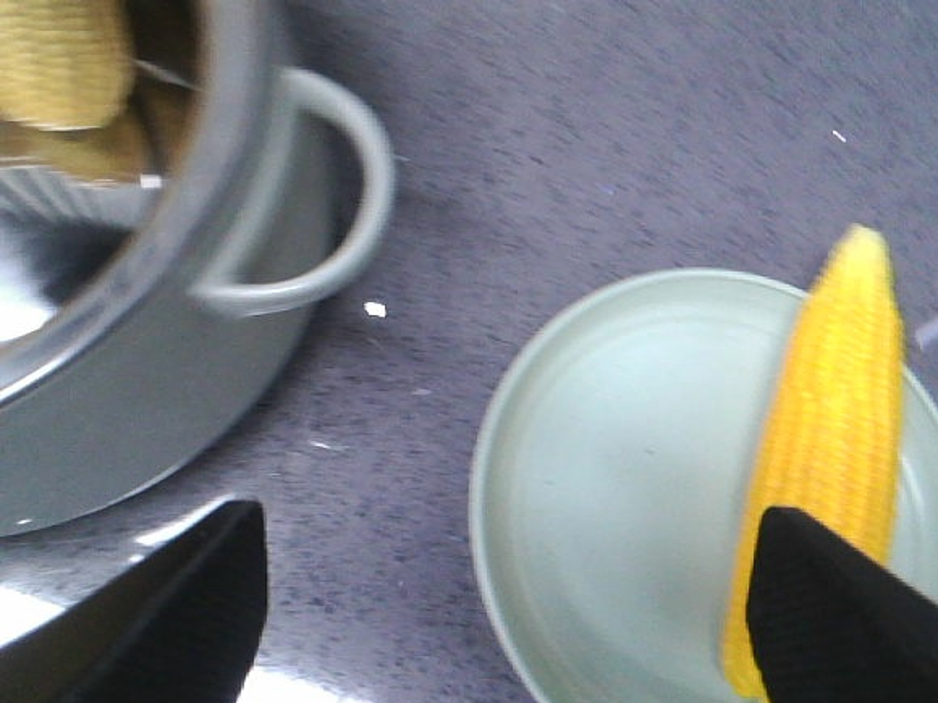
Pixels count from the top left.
[request] how far the green plate at <616, 451> from gripper fingers
A rough figure will do. Answer in a sentence.
[reply] From the fingertips, the distance to the green plate at <616, 451> comes to 8 inches.
